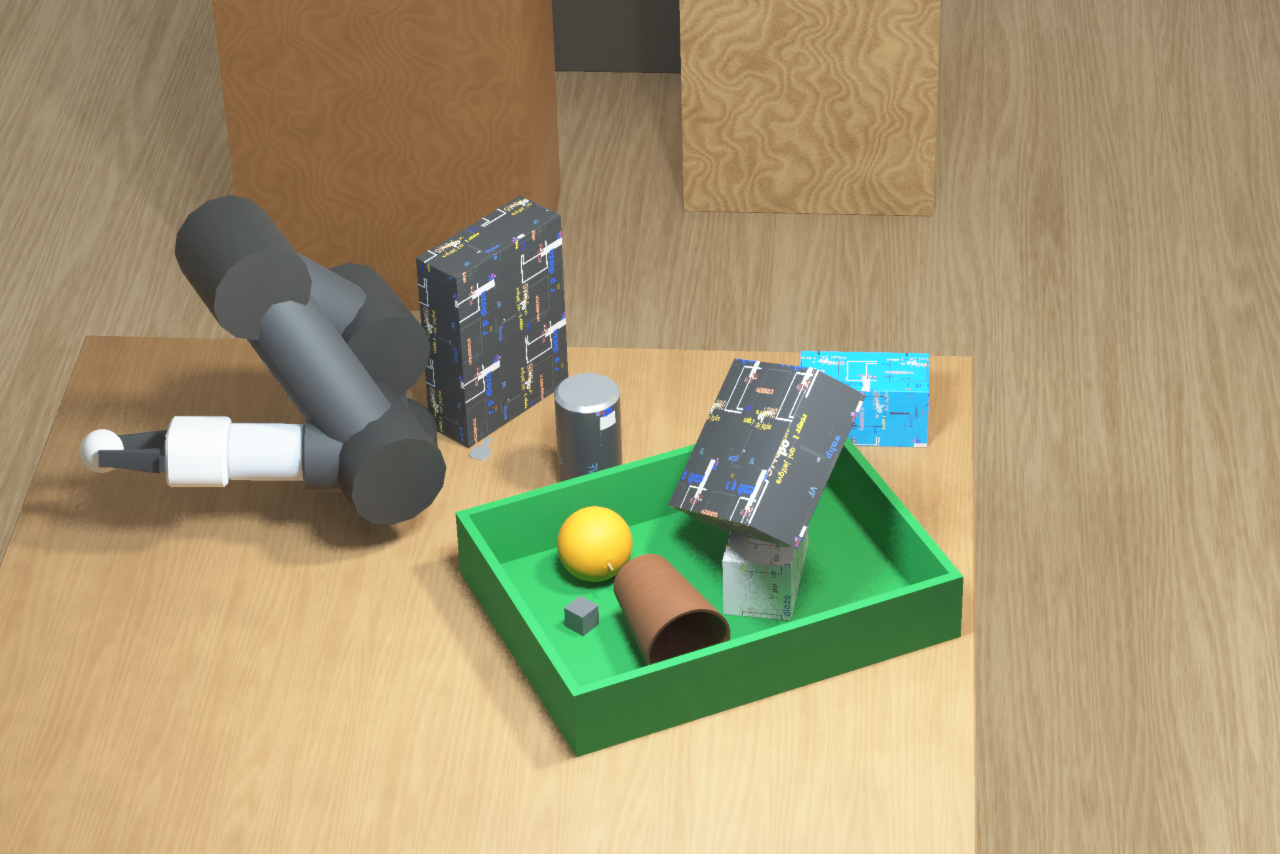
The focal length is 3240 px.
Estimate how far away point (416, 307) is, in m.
4.700
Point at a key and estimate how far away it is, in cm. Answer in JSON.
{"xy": [481, 451], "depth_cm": 336.2}
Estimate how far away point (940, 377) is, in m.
3.451
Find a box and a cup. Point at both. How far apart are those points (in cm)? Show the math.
Box: at (886, 392), depth ~ 331.4 cm
Cup: at (666, 610), depth ~ 302.1 cm
Offset in the image plane ~ 30.7 cm
Depth offset = 331.4 - 302.1 = 29.3 cm
Straight-line distance = sqrt(offset in the image plane**2 + depth offset**2) = sqrt(30.7**2 + 29.3**2) = 42.4 cm
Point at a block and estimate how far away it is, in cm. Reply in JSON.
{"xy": [581, 616], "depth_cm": 310.7}
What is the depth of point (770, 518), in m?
3.003
